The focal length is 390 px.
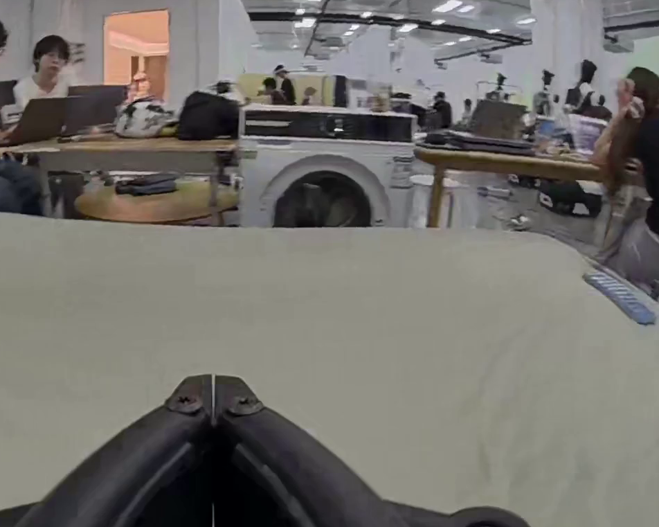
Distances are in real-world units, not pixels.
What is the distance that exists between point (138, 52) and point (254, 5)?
280.1 cm

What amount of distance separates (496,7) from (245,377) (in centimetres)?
905.9

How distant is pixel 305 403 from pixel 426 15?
8.779 m

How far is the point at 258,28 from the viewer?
22.258 feet

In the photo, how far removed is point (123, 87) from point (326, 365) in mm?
1516

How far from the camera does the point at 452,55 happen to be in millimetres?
7207

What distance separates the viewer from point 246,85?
6.426 m

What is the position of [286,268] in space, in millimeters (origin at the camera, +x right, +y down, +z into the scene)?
(-79, 9, 725)

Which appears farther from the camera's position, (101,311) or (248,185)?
(248,185)

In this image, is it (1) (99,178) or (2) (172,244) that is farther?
(1) (99,178)

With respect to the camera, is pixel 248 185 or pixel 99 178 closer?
pixel 248 185

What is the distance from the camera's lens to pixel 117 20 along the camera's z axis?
465.6cm

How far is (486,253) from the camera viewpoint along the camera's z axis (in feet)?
2.886

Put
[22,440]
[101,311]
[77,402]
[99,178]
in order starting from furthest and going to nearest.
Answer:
1. [99,178]
2. [101,311]
3. [77,402]
4. [22,440]

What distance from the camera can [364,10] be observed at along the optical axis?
23.080 feet

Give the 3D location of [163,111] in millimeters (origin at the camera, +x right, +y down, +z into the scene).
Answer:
(-579, -543, 1240)

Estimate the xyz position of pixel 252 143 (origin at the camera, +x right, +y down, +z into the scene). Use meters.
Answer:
(-0.235, -0.377, 1.184)

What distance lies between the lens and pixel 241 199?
1.251m

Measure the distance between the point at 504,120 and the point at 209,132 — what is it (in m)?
1.278

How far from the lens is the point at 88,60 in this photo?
4656 mm

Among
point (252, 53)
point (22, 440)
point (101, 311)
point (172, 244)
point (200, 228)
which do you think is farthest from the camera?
point (252, 53)

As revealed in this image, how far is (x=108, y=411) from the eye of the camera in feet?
1.088

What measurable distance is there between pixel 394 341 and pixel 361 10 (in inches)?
328.20
